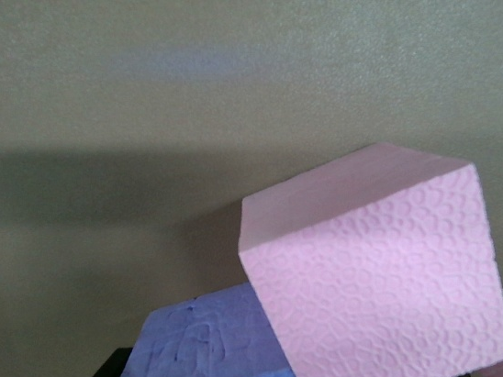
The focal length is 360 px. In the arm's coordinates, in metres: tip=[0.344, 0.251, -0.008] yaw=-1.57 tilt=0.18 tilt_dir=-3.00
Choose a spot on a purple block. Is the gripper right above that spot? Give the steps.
Purple block: pixel (207, 367)
Where the gripper would land: (241, 349)
Gap right in the picture ≈ -0.009 m
Gap up in the picture ≈ 0.028 m (as if seen from straight overhead; perspective puts the point's pixel below the landing spot)
Picture right, in the arm's axes = (cos(yaw), sin(yaw)) = (cos(-1.57), sin(-1.57)) = (0.001, -1.000)
Picture up, in the arm's axes = (-sin(yaw), cos(yaw)) = (1.000, 0.001)
Move = gap right × picture right + gap up × picture up = -0.009 × (0.001, -1.000) + 0.028 × (1.000, 0.001) = (0.028, 0.009) m
New position = tip + move = (0.344, 0.251) + (0.028, 0.009) = (0.372, 0.260) m
Distance to move = √(0.028² + 0.009²) = 0.029 m
Lined up (within 0.02 m)? 0.029 ≥ 0.02, so no
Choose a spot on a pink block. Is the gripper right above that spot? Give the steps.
Pink block: pixel (382, 274)
Where the gripper would land: (241, 349)
Gap right in the picture ≈ 0.039 m
Gap up in the picture ≈ 0.064 m
Picture right, in the arm's axes = (cos(yaw), sin(yaw)) = (cos(-1.57), sin(-1.57)) = (0.001, -1.000)
Picture up, in the arm's axes = (-sin(yaw), cos(yaw)) = (1.000, 0.001)
Move = gap right × picture right + gap up × picture up = 0.039 × (0.001, -1.000) + 0.064 × (1.000, 0.001) = (0.064, -0.039) m
New position = tip + move = (0.344, 0.251) + (0.064, -0.039) = (0.408, 0.212) m
Distance to move = √(0.064² + (-0.039)²) = 0.075 m
Lined up (within 0.02 m)? 0.075 ≥ 0.02, so no
